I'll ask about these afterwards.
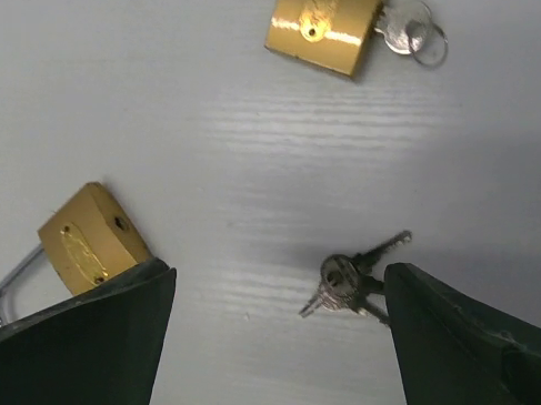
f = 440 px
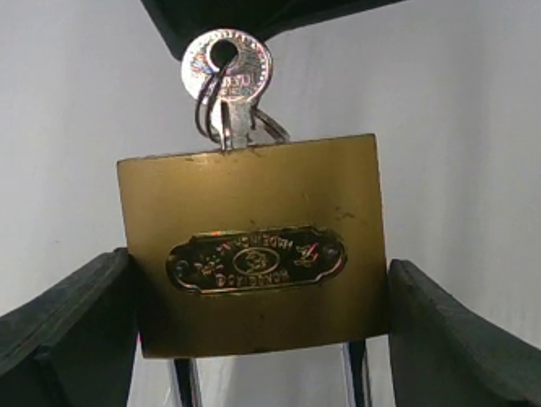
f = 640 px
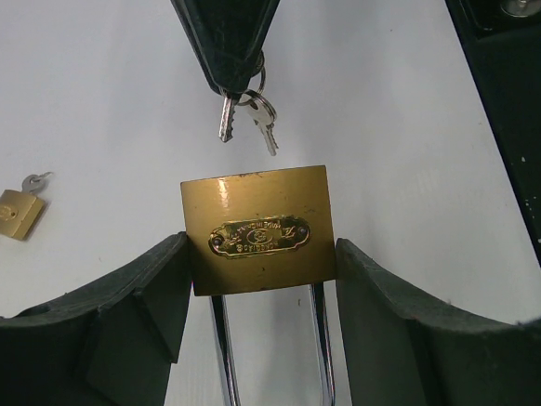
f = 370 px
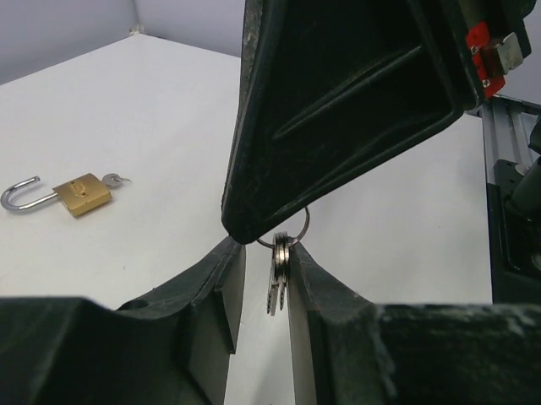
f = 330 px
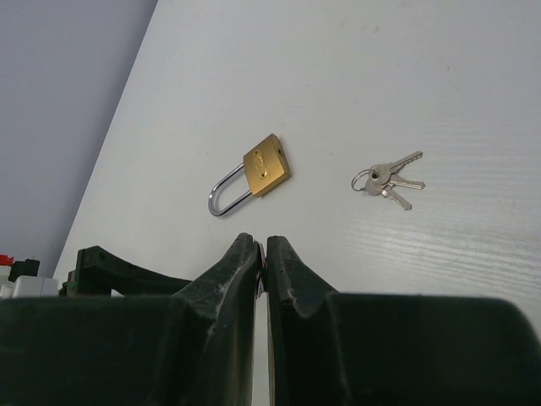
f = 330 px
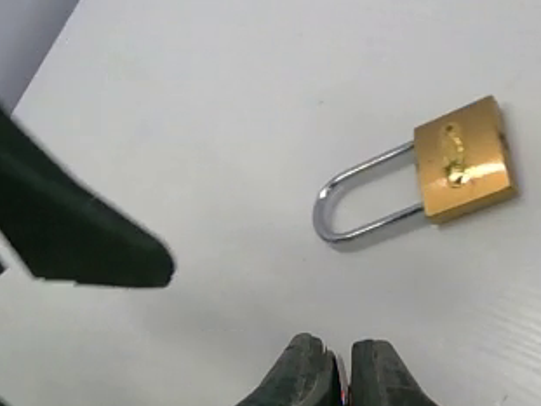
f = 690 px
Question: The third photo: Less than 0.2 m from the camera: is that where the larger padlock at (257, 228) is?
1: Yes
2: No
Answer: 1

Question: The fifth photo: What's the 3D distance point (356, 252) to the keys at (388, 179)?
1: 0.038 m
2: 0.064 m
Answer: 2

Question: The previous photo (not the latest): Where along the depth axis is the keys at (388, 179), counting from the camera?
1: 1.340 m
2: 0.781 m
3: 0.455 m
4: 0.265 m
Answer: 4

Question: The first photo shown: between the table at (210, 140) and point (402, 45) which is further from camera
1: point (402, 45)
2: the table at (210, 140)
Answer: 2

